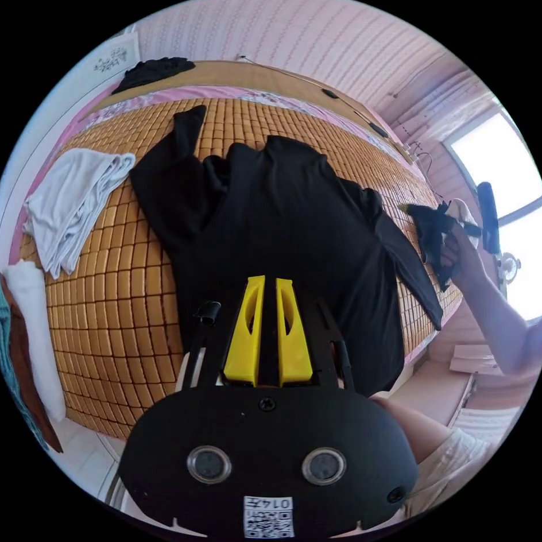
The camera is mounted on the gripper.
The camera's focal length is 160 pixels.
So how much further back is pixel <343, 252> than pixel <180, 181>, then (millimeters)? 89
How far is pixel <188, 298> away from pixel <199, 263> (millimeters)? 52
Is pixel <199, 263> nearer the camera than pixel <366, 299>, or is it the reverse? pixel <199, 263>
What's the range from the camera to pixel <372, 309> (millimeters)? 310
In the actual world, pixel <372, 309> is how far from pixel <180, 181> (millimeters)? 450
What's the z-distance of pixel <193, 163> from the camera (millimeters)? 221
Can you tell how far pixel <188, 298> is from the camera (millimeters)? 204
